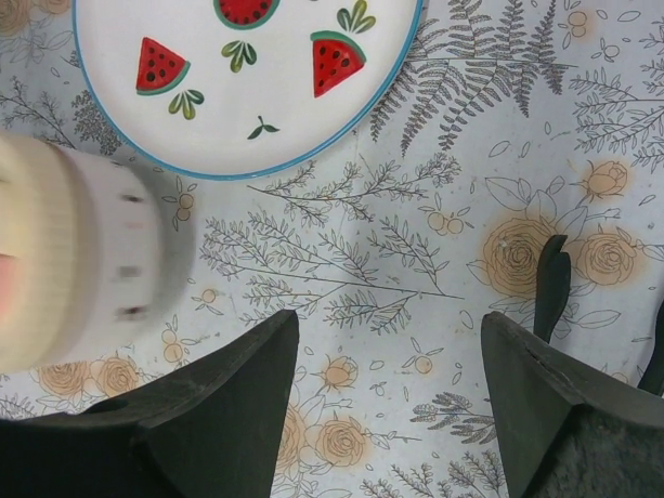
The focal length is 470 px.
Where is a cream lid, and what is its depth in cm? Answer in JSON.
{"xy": [5, 260], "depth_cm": 19.8}
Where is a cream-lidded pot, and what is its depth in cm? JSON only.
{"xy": [43, 221], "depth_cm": 19.6}
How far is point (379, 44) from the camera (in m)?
0.245
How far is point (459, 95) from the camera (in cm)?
24.8
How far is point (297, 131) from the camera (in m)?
0.254
